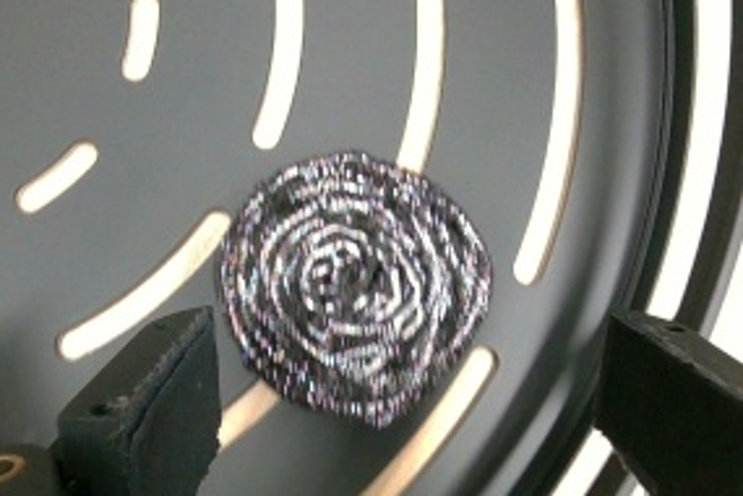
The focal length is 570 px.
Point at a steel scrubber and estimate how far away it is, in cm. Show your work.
Pixel: (355, 285)
Opposite edges: (234, 227), (467, 344)
Apparent size = sqrt((467 - 234)^2 + (344 - 227)^2) = 261 px
Actual size: about 5.5 cm
Depth = focal length * actual size / apparent size = 570 * 5.5 / 261 = 12.0 cm
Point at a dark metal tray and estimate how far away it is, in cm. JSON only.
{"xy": [3, 113], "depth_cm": 15.4}
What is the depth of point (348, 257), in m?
0.114
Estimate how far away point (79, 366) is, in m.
0.149
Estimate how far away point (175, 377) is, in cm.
8.2
